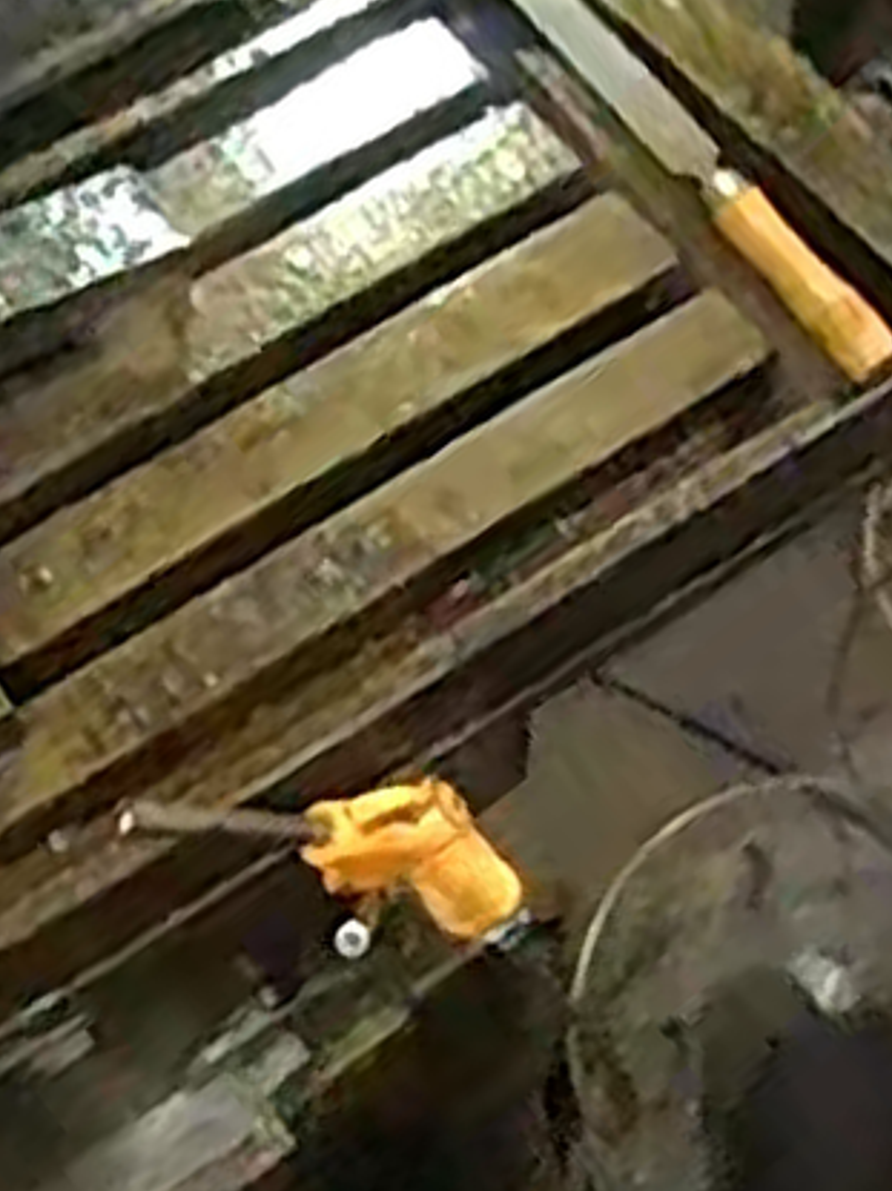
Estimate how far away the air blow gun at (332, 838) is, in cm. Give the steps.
Endpoints: (118, 833), (471, 811)
Actual span ≈ 10.4 cm
Span in the image = sqrt((471 - 118)^2 + (833 - 811)^2) = 354 px
Focal length ≈ 1910 px
Depth = focal length * actual span / span in the image = 1910 * 10.4 / 354 = 56.1 cm
